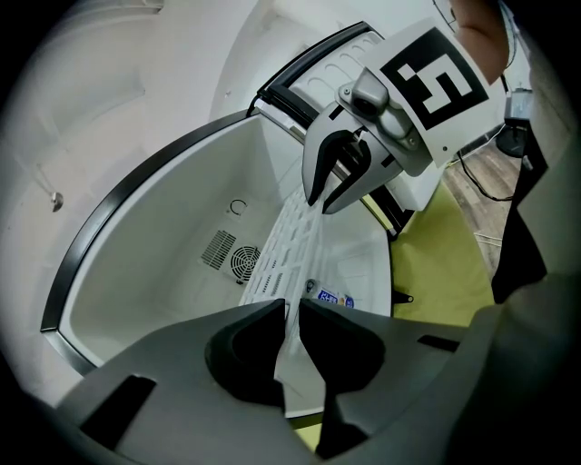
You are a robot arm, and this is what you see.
**Question:** Measure how much further back the spot at (300,187) is relative to the spot at (236,120).
**Answer:** 0.130 meters

**Question:** Is the spot at (288,139) farther from the camera than the spot at (320,169)?
**Answer:** Yes

**Question:** Nearer to camera: the spot at (256,154), or the spot at (251,124)?
**Answer:** The spot at (251,124)

